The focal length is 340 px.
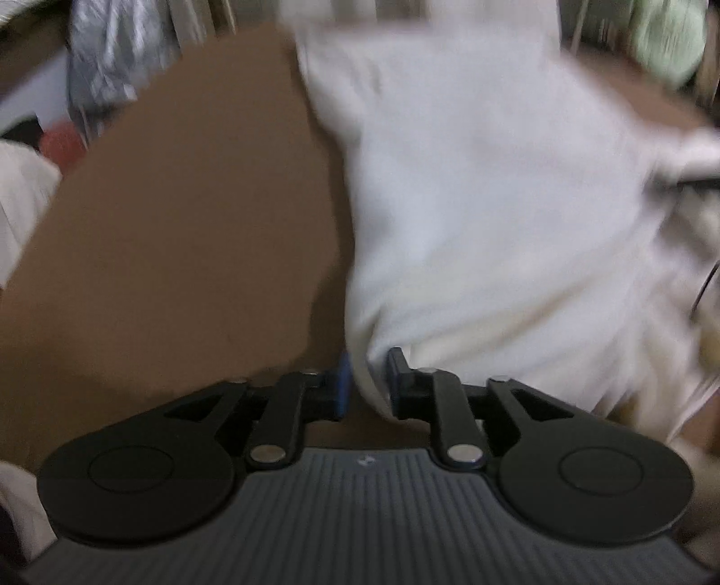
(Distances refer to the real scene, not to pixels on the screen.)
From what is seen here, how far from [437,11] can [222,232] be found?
812mm

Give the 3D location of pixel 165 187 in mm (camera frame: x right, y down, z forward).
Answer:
(-221, -119, 315)

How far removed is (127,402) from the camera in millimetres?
205

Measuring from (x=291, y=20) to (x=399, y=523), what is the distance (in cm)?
110.1

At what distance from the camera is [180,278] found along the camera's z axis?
0.259 metres

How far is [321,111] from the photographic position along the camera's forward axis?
0.361 m

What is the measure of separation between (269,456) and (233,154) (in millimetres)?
361

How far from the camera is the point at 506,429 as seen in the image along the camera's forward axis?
7.4 cm

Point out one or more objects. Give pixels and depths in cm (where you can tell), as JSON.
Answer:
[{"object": "white fleece garment", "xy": [473, 202]}, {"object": "round brown table", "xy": [179, 224], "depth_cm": 28.8}]

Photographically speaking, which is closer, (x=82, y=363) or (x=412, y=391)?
(x=412, y=391)

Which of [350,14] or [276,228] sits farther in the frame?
[350,14]

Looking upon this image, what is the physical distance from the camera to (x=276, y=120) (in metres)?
0.370

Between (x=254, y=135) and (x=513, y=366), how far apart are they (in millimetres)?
364

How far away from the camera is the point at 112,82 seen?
57.8cm

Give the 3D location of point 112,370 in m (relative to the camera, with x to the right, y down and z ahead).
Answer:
(-0.207, 0.064, 0.216)

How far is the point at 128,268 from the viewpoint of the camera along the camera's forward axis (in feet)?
0.864

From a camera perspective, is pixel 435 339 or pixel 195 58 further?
pixel 195 58

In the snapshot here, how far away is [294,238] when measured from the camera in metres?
0.279
